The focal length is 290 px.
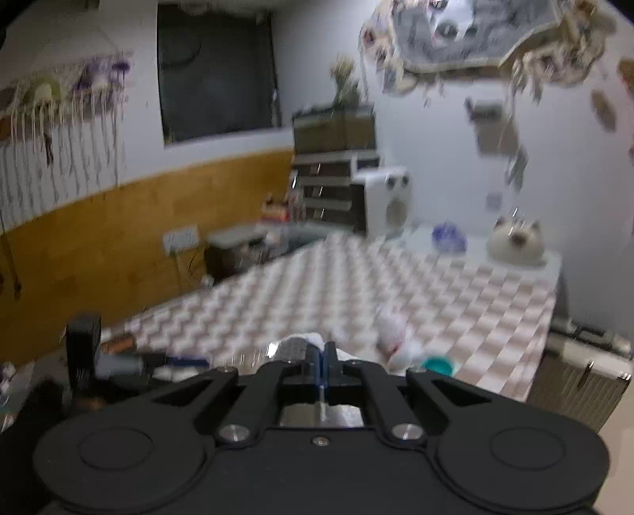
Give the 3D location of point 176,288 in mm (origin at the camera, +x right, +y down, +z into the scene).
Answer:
(-652, 59, 1188)

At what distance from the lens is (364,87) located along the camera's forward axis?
1005 millimetres

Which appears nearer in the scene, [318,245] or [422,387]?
[422,387]

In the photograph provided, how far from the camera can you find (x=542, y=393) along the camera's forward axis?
0.658 metres

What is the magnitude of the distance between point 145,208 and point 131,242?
148mm

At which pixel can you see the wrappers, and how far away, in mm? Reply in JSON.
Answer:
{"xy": [390, 330], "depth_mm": 422}

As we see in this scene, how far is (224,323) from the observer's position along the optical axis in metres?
0.571

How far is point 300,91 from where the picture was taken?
1.238 metres

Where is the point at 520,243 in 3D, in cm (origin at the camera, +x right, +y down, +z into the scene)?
(50.5, -8.4, 63.4)

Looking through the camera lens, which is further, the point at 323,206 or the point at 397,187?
the point at 323,206

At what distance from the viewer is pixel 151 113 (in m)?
0.916

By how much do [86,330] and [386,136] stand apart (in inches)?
44.14

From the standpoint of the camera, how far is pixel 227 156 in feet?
3.939

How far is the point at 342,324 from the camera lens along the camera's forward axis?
1.751 feet

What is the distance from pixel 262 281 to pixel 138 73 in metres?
1.043

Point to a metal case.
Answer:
[586, 376]

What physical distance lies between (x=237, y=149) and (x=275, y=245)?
53.5 cm

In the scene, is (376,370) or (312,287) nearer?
(376,370)

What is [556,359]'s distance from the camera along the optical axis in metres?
0.604
